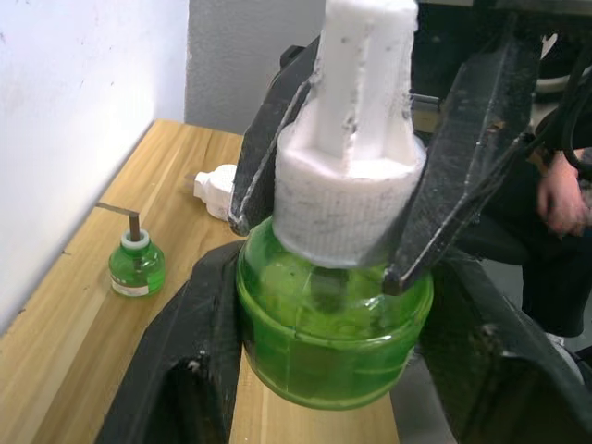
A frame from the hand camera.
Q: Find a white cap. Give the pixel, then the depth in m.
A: (356, 92), 0.053 metres
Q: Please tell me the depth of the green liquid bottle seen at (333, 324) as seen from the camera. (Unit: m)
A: around 0.063 metres
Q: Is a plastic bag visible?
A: nope
